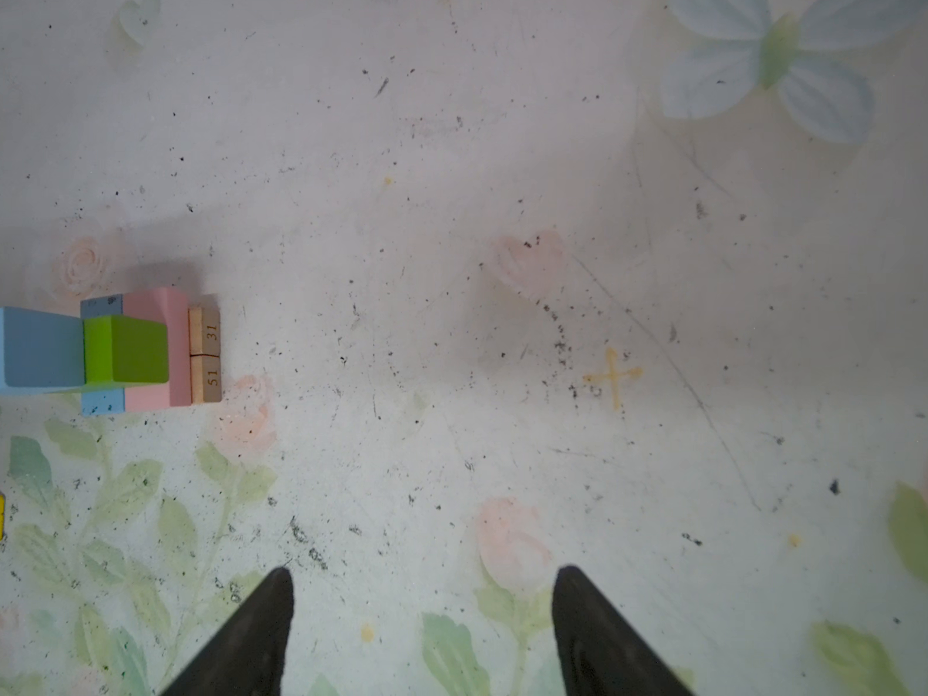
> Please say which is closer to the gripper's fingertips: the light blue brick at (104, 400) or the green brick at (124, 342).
green brick
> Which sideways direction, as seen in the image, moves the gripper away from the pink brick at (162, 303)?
right
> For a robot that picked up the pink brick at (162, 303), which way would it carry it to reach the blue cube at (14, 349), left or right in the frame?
left
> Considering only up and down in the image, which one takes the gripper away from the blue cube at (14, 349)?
down
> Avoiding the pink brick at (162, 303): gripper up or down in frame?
down
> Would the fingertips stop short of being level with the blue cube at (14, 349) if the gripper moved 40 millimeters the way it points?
Yep
